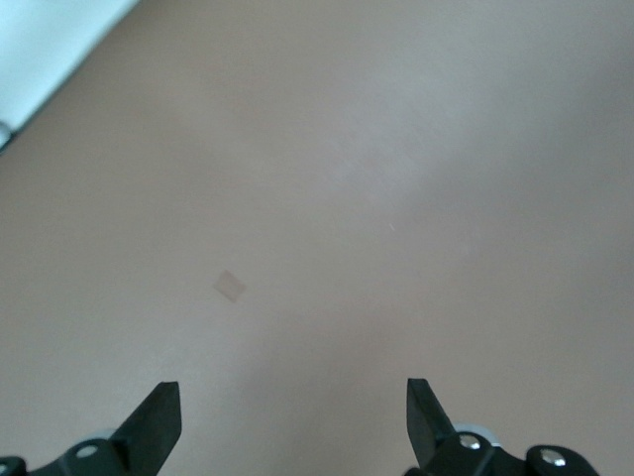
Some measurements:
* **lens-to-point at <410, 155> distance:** 39.6 centimetres
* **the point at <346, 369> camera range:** 39.6 centimetres
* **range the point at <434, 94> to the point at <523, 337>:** 26.5 centimetres
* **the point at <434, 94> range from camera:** 39.5 centimetres
